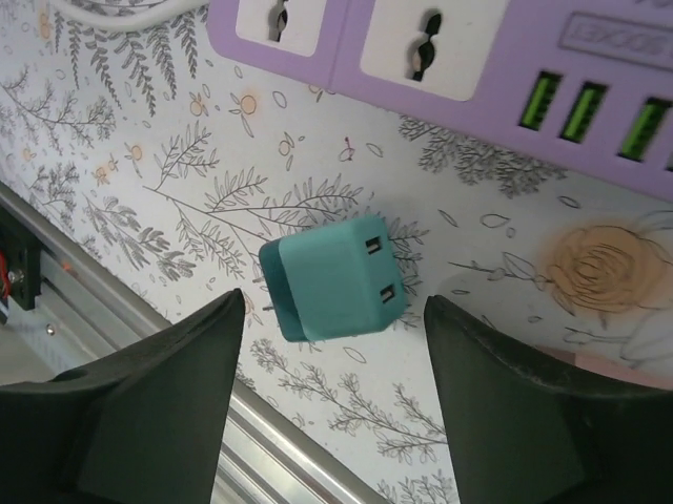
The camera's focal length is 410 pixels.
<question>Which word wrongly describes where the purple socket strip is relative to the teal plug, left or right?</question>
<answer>Left</answer>
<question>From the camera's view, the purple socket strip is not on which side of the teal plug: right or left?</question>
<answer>Left</answer>
